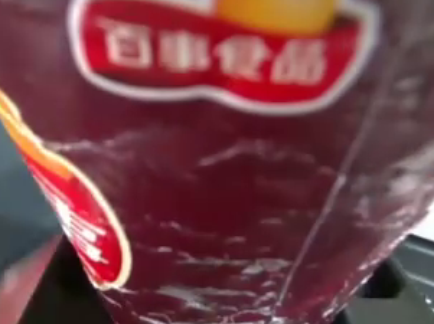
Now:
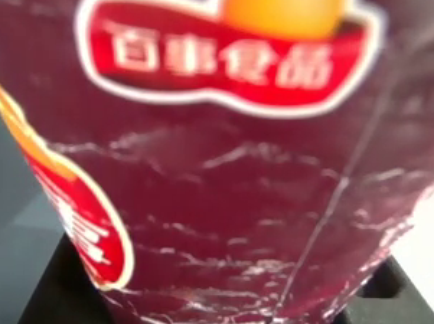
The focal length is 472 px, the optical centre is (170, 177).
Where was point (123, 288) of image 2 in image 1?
on the gripper
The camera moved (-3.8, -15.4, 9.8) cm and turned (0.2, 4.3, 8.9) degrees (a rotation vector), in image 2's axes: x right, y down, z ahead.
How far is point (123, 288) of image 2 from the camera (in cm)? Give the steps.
Match in image 1: it moves with the camera, so can't triangulate
Depth ≈ 6.6 cm
